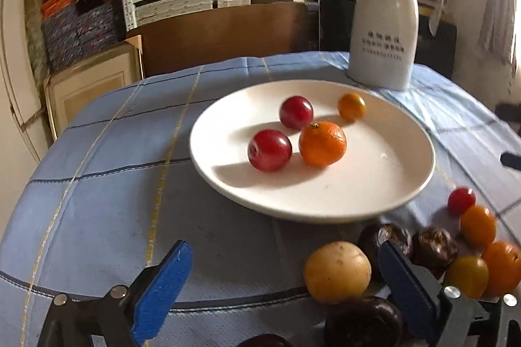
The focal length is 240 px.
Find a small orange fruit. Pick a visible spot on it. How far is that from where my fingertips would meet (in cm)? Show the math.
Where the fingertips would meet: at (284, 240), depth ~ 13.1 cm
Small orange fruit: at (351, 106), depth ~ 28.0 cm
Forward = object depth - fingertip depth = 28.0 - 13.1 = 14.9 cm
Right of the fingertips ~ 8.4 cm
Down from the fingertips ~ -12.5 cm
Straight-line distance = sqrt(forward**2 + right**2 + down**2) = sqrt(14.9**2 + 8.4**2 + (-12.5)**2) = 21.2 cm
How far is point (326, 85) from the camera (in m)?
0.329
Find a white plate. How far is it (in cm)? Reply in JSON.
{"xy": [396, 190], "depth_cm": 19.9}
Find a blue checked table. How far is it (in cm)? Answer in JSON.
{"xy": [96, 202], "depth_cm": 20.1}
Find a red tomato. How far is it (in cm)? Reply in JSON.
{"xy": [461, 200], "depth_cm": 17.9}
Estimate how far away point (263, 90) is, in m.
0.318
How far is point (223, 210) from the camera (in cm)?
20.1
